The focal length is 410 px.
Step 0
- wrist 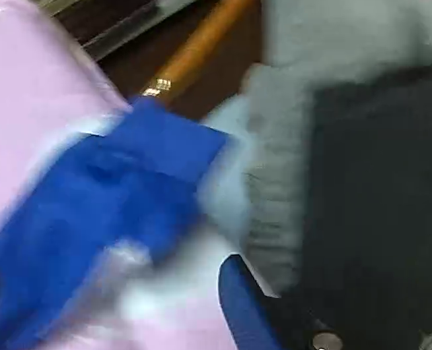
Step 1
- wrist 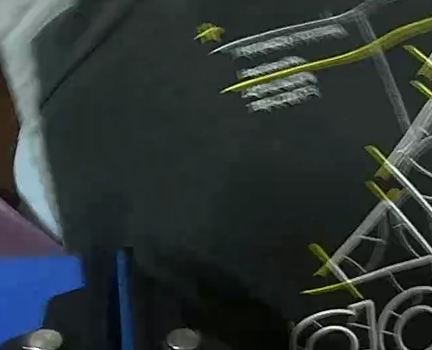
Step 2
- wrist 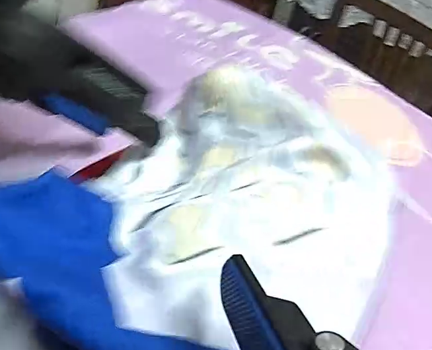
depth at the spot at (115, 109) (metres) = 0.192
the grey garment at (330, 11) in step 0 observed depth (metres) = 0.296
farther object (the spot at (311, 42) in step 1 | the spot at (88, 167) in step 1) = spot at (88, 167) in step 1
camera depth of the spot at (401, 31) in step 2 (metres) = 0.780
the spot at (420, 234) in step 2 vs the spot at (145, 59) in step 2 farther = spot at (145, 59) in step 2
